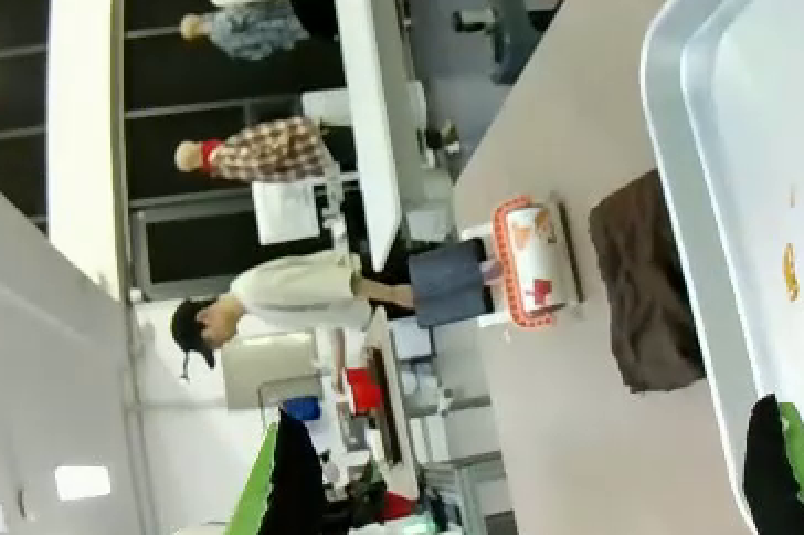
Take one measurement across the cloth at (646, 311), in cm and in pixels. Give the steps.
Real size ≈ 16.7 cm
Opposite edges: (619, 192), (665, 390)
Size in pixels = √((665 - 619)² + (390 - 192)²) = 203 px
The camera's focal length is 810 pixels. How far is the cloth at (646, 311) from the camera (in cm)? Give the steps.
Distance from the camera = focal length · real size / size in pixels = 810 · 16.7 / 203 = 66.6 cm
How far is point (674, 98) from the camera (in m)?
0.555
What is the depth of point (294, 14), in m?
4.799
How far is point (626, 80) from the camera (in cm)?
65.4
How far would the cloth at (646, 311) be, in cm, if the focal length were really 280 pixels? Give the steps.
Distance from the camera = focal length · real size / size in pixels = 280 · 16.7 / 203 = 23.0 cm
